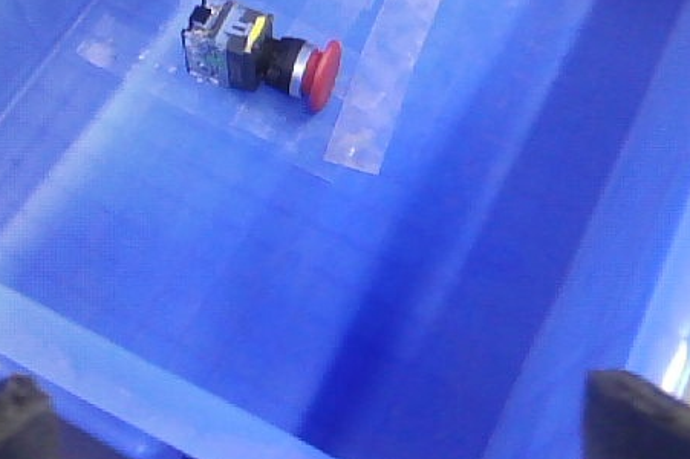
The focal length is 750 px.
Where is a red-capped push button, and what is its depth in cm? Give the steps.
Position in the image: (326, 63)
Endpoints: (310, 111), (329, 42)
Size in pixels = √((329 − 310)² + (111 − 42)²) = 72 px
True size ≈ 3.8 cm
Distance from the camera = focal length × true size ÷ size in pixels = 750 × 3.8 ÷ 72 = 39.6 cm
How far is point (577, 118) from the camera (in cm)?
40.9
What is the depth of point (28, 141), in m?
0.407
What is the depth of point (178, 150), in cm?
40.3
